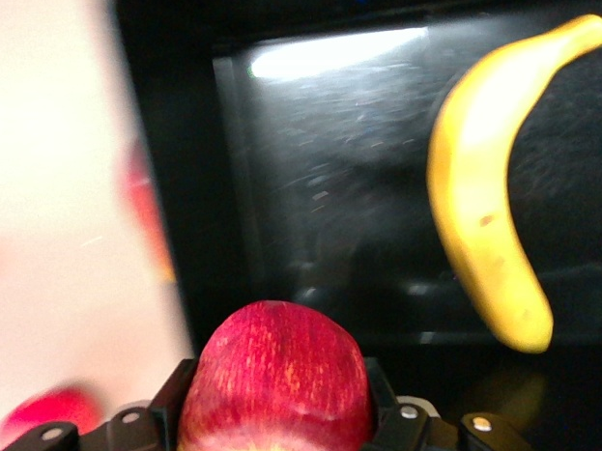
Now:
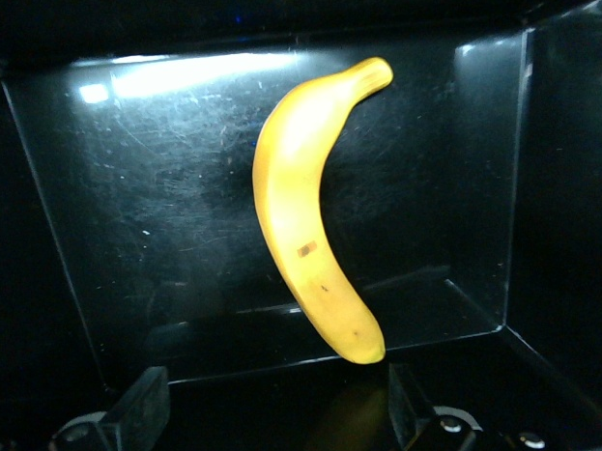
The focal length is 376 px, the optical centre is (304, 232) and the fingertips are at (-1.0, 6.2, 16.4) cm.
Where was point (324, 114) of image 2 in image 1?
[524, 79]
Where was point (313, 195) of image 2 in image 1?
[501, 165]
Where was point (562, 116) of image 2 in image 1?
out of view
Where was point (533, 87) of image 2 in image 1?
out of view
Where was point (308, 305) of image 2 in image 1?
[481, 276]
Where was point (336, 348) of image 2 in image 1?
[498, 324]
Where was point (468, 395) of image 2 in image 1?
out of view
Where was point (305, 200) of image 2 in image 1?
[492, 169]
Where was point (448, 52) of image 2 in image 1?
out of view
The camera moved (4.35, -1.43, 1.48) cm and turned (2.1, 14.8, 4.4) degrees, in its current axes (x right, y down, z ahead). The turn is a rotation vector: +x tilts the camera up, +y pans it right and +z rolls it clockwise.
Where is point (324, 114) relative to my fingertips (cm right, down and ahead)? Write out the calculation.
Same point in image 1: (524, 79)
Lens distortion: small
Corrected for the turn = (524, 79) rotated by (-2.1, -14.8, -4.4) degrees = (397, 98)
Disparity in x = 397 - 324 = 73 px
Pixels from centre = 397 - 304 = 93 px
Depth = (focal length * move right - pixels from centre * move ahead) / disparity = (376 * 4.35 - 93 * 1.48) / 73 = (1635.6 - 137.64) / 73 = 1497.96 / 73 = 20.5 cm
Right of the camera = (x - centre x) * depth / focal length = (324 - 304) * 20.5 / 376 = 1.1 cm
Down from the camera = (y - centre y) * depth / focal length = (114 - 232) * 20.5 / 376 = -6.4 cm
Offset = (right, down, depth) - fingertips = (1.1, -6.4, 20.5) - (-1.0, 6.2, 16.4) = (2.1, -12.6, 4.1) cm
Between the fingers? no
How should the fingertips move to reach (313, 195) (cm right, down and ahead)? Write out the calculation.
Same point in image 1: (501, 165)
Lens distortion: small
Corrected for the turn = (501, 165) rotated by (-2.1, -14.8, -4.4) degrees = (385, 175)
Disparity in x = 385 - 313 = 72 px
Pixels from centre = 385 - 304 = 81 px
Depth = (focal length * move right - pixels from centre * move ahead) / disparity = (376 * 4.35 - 81 * 1.48) / 72 = (1635.6 - 119.88) / 72 = 1515.72 / 72 = 21.1 cm
Right of the camera = (x - centre x) * depth / focal length = (313 - 304) * 21.1 / 376 = 0.5 cm
Down from the camera = (y - centre y) * depth / focal length = (195 - 232) * 21.1 / 376 = -2.1 cm
Offset = (right, down, depth) - fingertips = (0.5, -2.1, 21.1) - (-1.0, 6.2, 16.4) = (1.5, -8.3, 4.7) cm
Between the fingers? no
